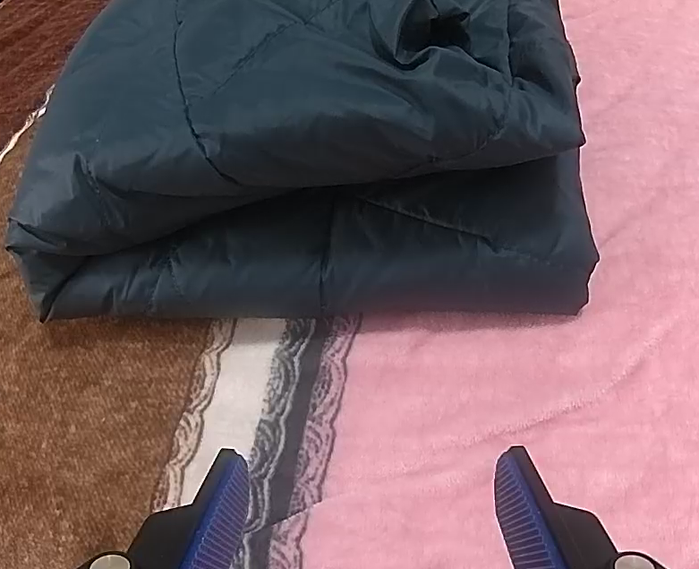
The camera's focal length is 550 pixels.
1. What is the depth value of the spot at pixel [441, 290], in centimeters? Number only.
22.5
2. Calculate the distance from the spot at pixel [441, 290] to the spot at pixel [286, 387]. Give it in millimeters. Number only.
81
